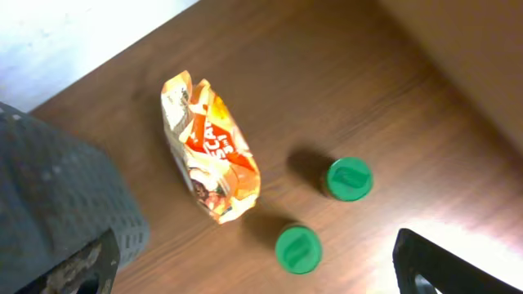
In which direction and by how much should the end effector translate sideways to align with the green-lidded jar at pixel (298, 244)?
right by 55 mm

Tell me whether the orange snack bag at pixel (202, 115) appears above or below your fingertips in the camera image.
above

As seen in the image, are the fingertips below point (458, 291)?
no

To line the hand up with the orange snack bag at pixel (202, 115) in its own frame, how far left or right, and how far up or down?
left by 78 mm and down by 40 mm

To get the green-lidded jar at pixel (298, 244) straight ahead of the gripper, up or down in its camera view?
down

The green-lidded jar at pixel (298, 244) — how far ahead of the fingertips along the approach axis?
212 mm

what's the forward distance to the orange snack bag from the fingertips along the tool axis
270 mm

